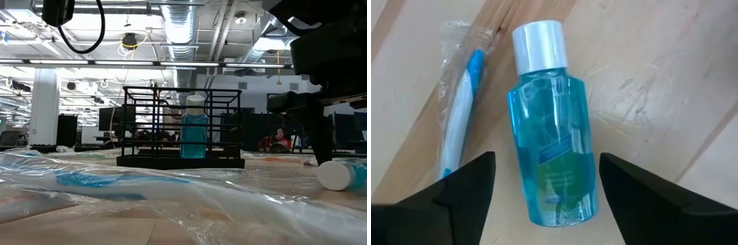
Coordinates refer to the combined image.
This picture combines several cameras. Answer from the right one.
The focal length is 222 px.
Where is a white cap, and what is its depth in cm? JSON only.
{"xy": [540, 48], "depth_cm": 8.9}
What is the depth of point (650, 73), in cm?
10.8
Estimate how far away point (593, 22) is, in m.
0.11
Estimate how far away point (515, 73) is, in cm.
11.3
